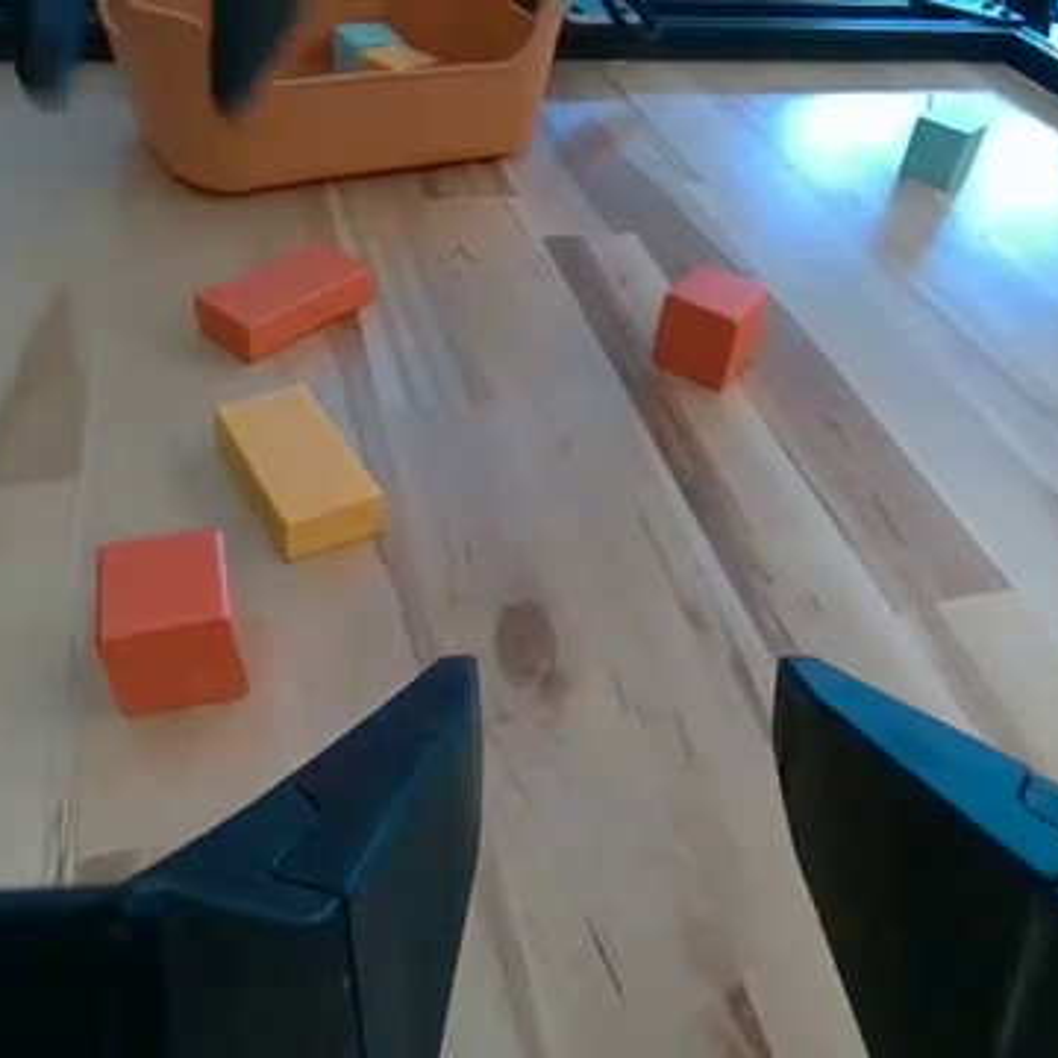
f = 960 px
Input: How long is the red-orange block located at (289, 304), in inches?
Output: About 2.6 inches
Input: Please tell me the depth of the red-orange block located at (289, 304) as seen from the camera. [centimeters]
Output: About 33.9 centimeters
